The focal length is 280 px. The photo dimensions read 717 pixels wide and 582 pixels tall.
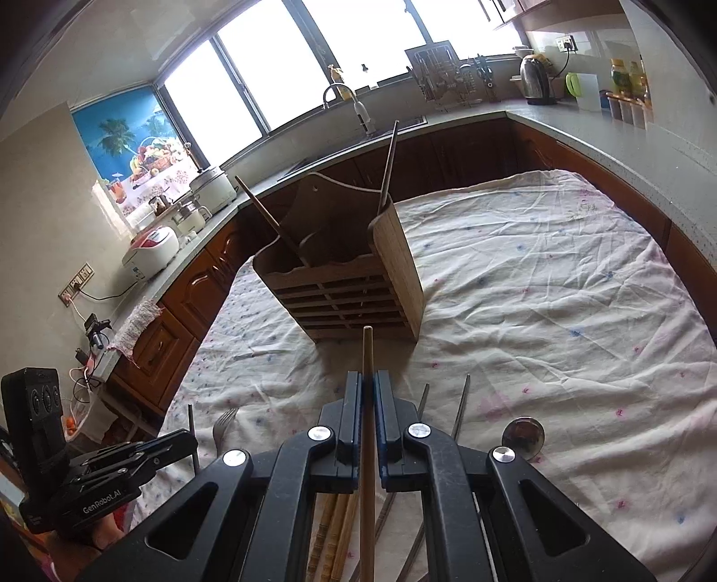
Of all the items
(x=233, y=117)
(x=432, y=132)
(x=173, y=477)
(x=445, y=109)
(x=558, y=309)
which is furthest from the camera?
(x=233, y=117)

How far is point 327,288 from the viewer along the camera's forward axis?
270mm

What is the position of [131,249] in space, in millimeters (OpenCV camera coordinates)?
(-1184, -296, 1011)

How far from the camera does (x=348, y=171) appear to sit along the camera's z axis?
1.158 m

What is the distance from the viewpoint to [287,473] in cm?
6.1

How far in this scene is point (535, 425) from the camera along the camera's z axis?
0.165 metres

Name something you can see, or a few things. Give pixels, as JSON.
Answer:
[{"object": "wooden chopstick", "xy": [367, 349]}]

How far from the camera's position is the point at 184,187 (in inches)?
66.92

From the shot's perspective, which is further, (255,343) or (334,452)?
(255,343)

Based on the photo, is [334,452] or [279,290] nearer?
[334,452]

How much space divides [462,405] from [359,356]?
130 mm

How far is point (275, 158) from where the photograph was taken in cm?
168.9

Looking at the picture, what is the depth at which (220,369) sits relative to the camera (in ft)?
1.319

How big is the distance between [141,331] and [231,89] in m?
1.867

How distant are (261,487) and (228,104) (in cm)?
240.9

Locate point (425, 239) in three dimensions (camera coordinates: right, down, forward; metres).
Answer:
(0.096, -0.107, 0.421)

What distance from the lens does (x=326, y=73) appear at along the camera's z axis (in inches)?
52.02

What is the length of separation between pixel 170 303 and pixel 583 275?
4.137ft
